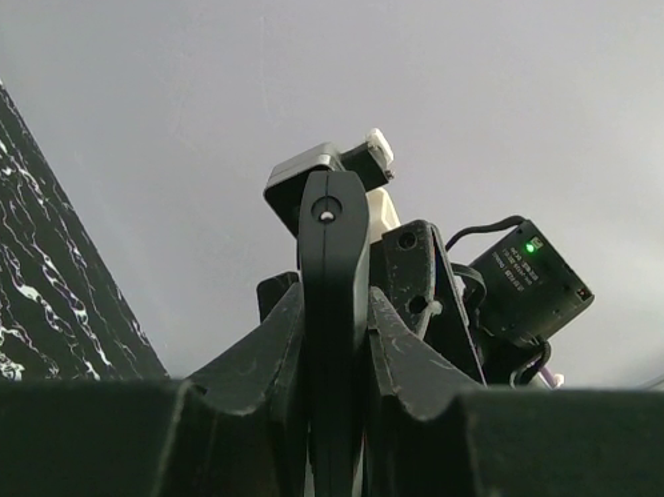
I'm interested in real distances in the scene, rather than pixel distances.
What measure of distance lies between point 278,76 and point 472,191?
1.077 ft

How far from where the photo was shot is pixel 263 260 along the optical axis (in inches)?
30.38

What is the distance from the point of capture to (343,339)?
95 mm

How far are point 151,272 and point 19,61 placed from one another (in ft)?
1.119

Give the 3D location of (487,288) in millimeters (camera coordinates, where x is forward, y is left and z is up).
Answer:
(293, -88, -23)

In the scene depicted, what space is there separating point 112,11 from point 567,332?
821 mm

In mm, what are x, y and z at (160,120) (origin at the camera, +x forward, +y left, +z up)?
(730, 242, 181)

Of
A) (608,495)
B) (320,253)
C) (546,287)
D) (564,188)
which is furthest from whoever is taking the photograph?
(564,188)

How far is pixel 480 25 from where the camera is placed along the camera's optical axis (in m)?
0.722

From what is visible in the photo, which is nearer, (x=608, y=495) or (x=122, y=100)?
(x=608, y=495)

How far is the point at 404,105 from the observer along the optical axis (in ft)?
2.428

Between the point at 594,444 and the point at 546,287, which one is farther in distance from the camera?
the point at 546,287

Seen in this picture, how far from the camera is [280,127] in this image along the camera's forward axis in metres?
0.740

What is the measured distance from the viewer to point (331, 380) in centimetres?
10.0

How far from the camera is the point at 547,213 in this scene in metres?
0.777

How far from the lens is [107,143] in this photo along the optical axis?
732mm

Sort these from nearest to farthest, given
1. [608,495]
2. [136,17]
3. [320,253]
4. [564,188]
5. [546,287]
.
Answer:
[608,495]
[320,253]
[546,287]
[136,17]
[564,188]

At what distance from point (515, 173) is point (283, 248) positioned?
0.361 meters

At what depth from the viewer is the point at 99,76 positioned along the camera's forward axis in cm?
71.7

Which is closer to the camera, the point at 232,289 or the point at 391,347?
the point at 391,347

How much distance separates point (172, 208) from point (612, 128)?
25.89 inches

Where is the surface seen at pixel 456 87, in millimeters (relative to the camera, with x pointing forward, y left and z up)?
(737, -180, 233)

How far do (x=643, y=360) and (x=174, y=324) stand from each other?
741 millimetres
